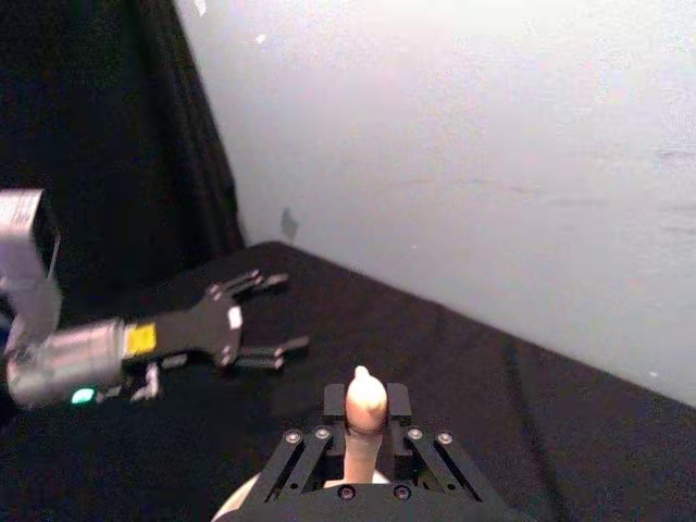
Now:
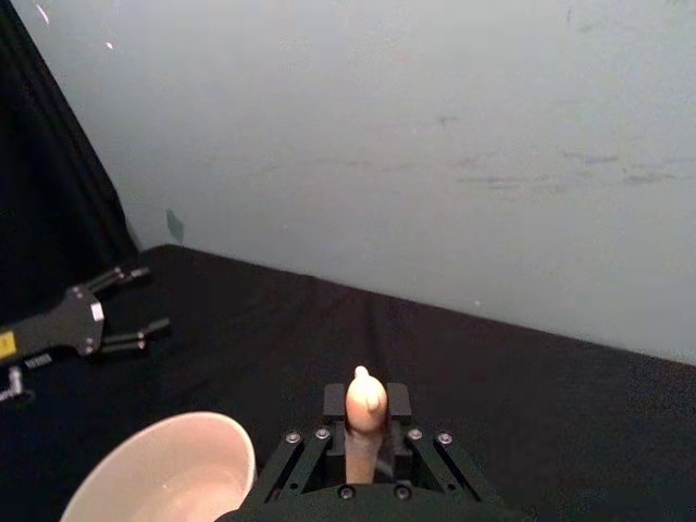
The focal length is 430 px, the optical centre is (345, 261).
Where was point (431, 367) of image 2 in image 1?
[598, 444]
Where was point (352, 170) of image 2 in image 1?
[519, 197]
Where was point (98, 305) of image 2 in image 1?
[236, 310]
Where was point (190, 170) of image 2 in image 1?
[319, 172]
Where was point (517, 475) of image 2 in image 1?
out of view
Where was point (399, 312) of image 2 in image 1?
[548, 365]
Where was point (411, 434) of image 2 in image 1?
on the gripper
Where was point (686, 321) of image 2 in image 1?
out of view
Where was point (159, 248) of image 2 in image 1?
[267, 245]
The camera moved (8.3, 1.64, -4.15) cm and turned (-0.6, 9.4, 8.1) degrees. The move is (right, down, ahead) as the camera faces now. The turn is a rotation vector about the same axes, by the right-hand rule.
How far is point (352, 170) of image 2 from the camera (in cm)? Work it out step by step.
In image 1: (519, 197)
Lens distortion: small
Corrected for the turn = (519, 197) rotated by (0.6, -9.4, -8.1) degrees = (431, 178)
Disparity in x = 431 - 352 = 79 px
Pixels from centre = 431 - 345 = 86 px
Depth = (focal length * move right - pixels from centre * move ahead) / disparity = (430 * 8.3 - 86 * (-4.15)) / 79 = (3569 - (-356.9)) / 79 = 3925.9 / 79 = 49.7 cm
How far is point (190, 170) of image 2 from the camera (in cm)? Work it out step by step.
In image 1: (319, 172)
Lens distortion: small
Corrected for the turn = (319, 172) rotated by (0.6, -9.4, -8.1) degrees = (234, 175)
Disparity in x = 234 - 190 = 44 px
Pixels from centre = 234 - 345 = -111 px
Depth = (focal length * move right - pixels from centre * move ahead) / disparity = (430 * 8.3 - (-111) * (-4.15)) / 44 = (3569 - 460.65) / 44 = 3108.35 / 44 = 70.6 cm
